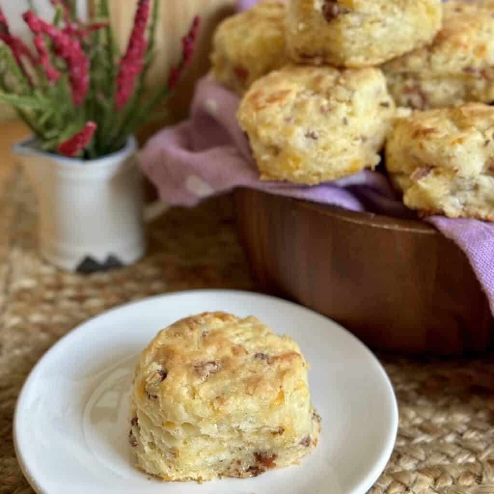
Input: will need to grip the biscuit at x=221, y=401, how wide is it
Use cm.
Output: About 6.5 cm, judging by the image.
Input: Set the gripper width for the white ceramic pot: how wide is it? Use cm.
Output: 8.7 cm wide.
